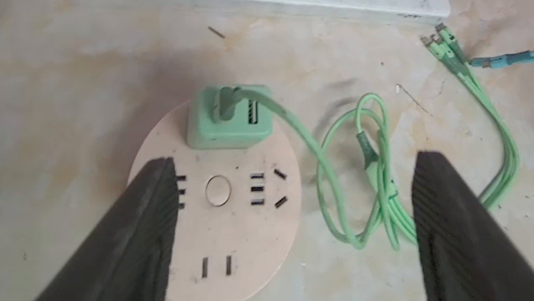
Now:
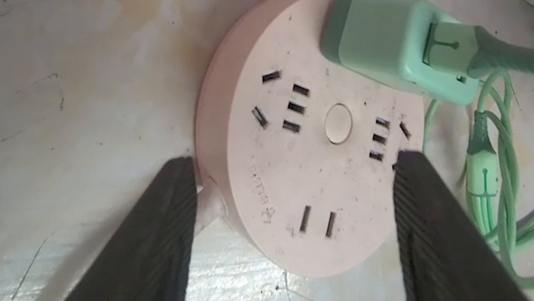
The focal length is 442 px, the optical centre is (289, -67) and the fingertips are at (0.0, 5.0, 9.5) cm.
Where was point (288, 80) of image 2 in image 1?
[168, 175]
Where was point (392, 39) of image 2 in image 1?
[197, 118]
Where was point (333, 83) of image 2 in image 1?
[205, 163]
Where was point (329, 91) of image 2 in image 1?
[203, 170]
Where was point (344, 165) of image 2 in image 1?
[229, 218]
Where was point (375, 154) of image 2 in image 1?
[256, 201]
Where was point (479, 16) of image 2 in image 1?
[358, 57]
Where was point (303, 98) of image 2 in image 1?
[182, 183]
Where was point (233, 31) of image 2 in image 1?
[133, 159]
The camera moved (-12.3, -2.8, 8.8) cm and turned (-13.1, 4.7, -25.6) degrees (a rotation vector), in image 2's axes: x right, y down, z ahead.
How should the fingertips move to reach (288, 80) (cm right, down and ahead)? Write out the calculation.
Match in image 1: (168, 175)
Lens distortion: small
Without the rotation = (168, 175) rotated by (13.1, -4.7, 25.6) degrees = (72, -13)
Shift in x = 72 - 288 = -216 px
Pixels from centre = 72 - 289 = -217 px
Depth = (focal length · move right - pixels from centre · move ahead) / shift = (442 · (-12.3) - (-217) · 8.8) / (-216) = (-5436.6 - (-1909.6)) / (-216) = -3527 / (-216) = 16.3 cm
Right of the camera ≈ 0.0 cm
Down from the camera ≈ 5.1 cm
Offset = (right, down, depth) - fingertips = (0.0, 5.1, 16.3) - (0.0, 5.0, 9.5) = (0.0, 0.1, 6.8) cm
Between the fingers? no
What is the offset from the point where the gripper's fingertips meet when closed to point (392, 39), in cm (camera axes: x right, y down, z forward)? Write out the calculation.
Match in image 1: (197, 118)
Lens distortion: small
Without the rotation = (197, 118) rotated by (13.1, -4.7, 25.6) degrees = (118, -49)
Shift in x = 118 - 392 = -274 px
Pixels from centre = 118 - 289 = -171 px
Depth = (focal length · move right - pixels from centre · move ahead) / shift = (442 · (-12.3) - (-171) · 8.8) / (-274) = (-5436.6 - (-1504.8)) / (-274) = -3931.8 / (-274) = 14.3 cm
Right of the camera ≈ 3.4 cm
Down from the camera ≈ 3.3 cm
Offset = (right, down, depth) - fingertips = (3.4, 3.3, 14.3) - (0.0, 5.0, 9.5) = (3.4, -1.7, 4.8) cm
Between the fingers? no
